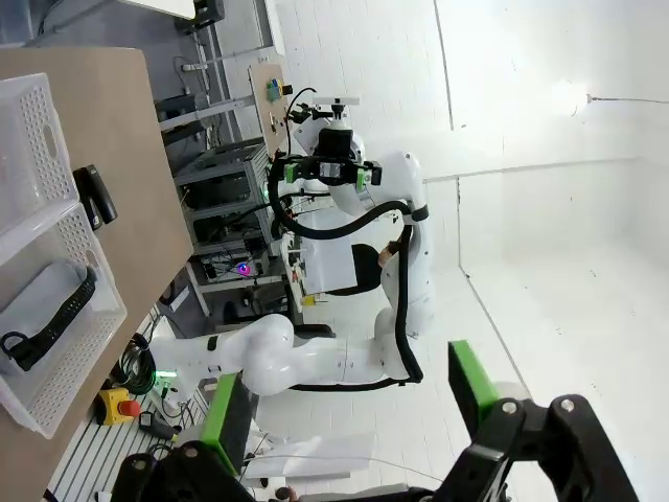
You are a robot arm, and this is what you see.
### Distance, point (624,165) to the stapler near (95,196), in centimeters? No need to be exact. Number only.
477

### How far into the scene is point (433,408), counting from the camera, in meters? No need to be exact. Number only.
2.56

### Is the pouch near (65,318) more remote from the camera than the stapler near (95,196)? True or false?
false

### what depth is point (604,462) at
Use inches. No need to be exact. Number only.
3

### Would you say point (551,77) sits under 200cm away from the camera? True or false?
false

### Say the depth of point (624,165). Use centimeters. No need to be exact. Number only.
330

